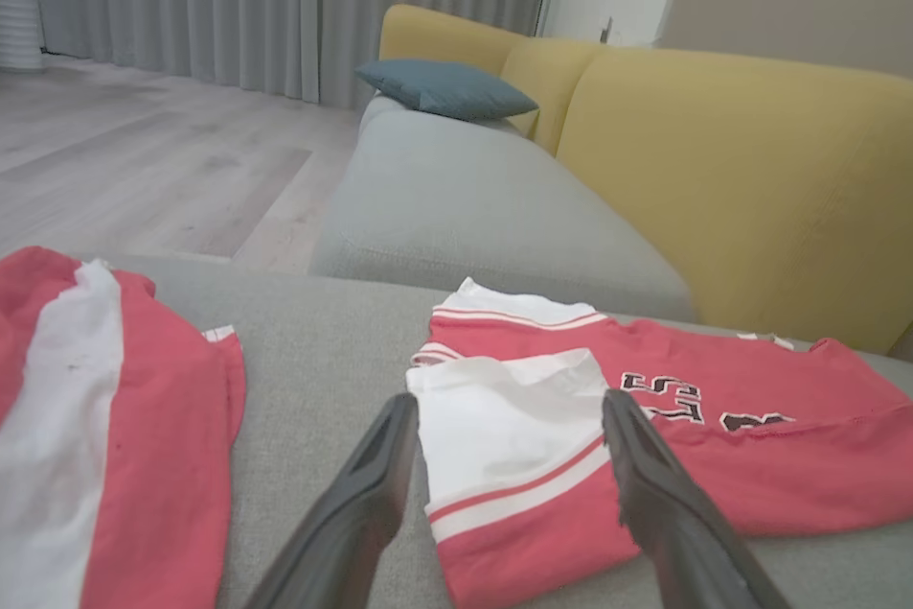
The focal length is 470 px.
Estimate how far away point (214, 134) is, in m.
1.985
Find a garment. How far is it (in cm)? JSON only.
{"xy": [807, 444], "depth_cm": 31.5}
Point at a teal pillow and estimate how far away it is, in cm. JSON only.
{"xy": [449, 89], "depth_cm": 147.7}
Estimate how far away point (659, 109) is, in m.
0.953
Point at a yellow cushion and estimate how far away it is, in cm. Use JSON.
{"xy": [802, 175], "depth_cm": 60.2}
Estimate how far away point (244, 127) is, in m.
2.190
